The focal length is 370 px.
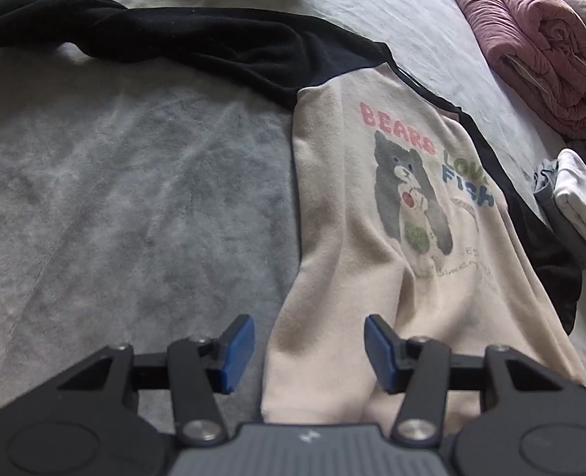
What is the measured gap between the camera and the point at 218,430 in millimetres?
60

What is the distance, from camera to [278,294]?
21.8 cm

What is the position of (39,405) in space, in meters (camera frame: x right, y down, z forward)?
(-0.054, 0.035, 0.058)

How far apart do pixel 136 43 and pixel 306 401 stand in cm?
25.3

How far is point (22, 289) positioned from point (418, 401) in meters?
0.174

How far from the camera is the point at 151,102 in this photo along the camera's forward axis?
0.224 meters

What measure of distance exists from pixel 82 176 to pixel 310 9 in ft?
1.203

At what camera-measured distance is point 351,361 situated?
0.702 ft

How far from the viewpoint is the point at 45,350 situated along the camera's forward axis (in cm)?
13.8

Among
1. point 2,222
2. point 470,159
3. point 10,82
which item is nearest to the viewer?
point 2,222

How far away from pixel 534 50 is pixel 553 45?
0.077 metres

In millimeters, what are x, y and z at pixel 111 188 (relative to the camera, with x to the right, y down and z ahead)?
(-102, -27, 188)

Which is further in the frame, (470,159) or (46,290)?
(470,159)

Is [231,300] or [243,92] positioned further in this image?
[243,92]

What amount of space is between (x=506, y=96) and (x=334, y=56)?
622 millimetres

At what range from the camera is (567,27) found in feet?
2.140

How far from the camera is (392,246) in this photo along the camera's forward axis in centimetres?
27.8

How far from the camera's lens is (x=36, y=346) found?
0.447 feet

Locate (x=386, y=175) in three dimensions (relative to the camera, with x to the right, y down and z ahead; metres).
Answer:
(0.084, -0.057, 0.322)

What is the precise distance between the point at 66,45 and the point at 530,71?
1031mm

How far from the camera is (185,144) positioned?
8.92 inches

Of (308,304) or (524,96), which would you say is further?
(524,96)

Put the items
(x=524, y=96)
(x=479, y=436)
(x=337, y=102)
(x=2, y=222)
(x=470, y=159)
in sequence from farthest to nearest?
1. (x=524, y=96)
2. (x=470, y=159)
3. (x=337, y=102)
4. (x=2, y=222)
5. (x=479, y=436)
